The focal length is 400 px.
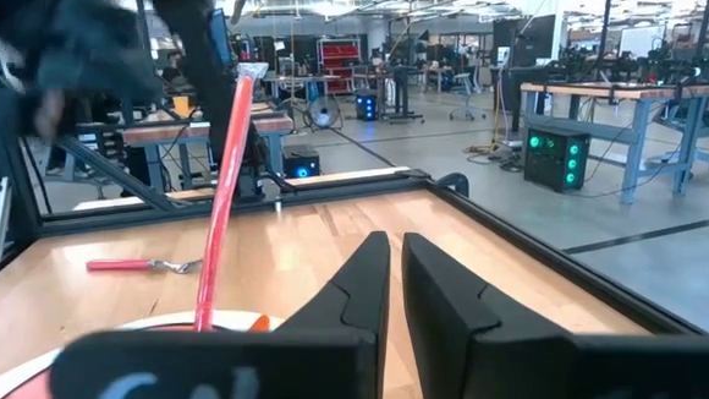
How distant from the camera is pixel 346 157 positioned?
404.9cm

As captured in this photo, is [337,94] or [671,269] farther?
[337,94]

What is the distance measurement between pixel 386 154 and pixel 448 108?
6.498ft

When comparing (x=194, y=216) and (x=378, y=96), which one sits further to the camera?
(x=378, y=96)

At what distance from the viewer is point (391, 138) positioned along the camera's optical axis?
468.9cm

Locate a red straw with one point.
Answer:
(221, 203)

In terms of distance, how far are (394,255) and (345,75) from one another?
16.260 feet

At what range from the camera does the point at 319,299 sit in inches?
2.65

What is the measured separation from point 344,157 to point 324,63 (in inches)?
69.31

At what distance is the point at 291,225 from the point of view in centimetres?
69.2

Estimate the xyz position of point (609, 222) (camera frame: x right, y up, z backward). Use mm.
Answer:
(1706, -150, -2612)

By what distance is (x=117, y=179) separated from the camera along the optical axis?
2.340 ft

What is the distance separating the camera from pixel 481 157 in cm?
410.4

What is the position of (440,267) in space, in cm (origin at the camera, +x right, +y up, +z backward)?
(1.8, -1.4, -8.1)

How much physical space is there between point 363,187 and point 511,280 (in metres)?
0.402

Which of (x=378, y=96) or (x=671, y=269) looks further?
(x=378, y=96)

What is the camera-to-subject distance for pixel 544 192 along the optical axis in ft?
10.470

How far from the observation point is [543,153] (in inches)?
130.49
